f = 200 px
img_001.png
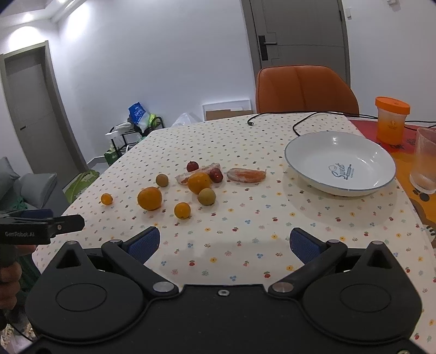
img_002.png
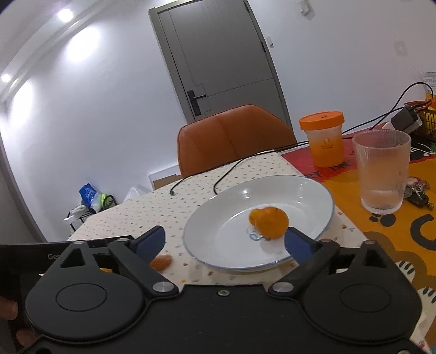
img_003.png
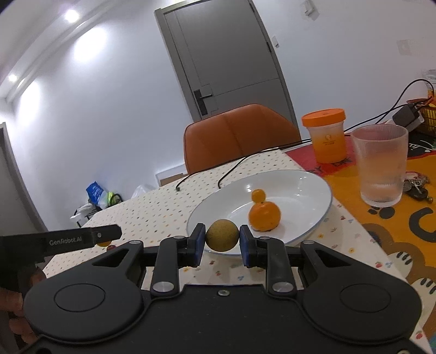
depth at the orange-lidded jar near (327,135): 37.5 centimetres
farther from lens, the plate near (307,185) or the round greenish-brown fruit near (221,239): The plate
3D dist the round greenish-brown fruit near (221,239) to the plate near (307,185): 21.1 centimetres
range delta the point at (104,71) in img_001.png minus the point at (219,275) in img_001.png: 154.1 centimetres
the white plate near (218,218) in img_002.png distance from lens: 32.2 centimetres
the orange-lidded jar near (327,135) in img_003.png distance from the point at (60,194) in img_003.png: 268.4 centimetres
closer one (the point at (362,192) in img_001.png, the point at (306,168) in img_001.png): The point at (362,192) in img_001.png
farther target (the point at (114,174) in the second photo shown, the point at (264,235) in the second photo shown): The point at (114,174) in the second photo shown
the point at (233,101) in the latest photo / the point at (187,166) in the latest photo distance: 117.0 centimetres
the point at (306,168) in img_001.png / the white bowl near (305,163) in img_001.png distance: 1.4 centimetres
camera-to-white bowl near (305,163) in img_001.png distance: 35.3 centimetres
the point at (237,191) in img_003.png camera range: 35.8 centimetres
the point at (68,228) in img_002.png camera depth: 194.6 centimetres
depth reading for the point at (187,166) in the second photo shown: 67.0 centimetres
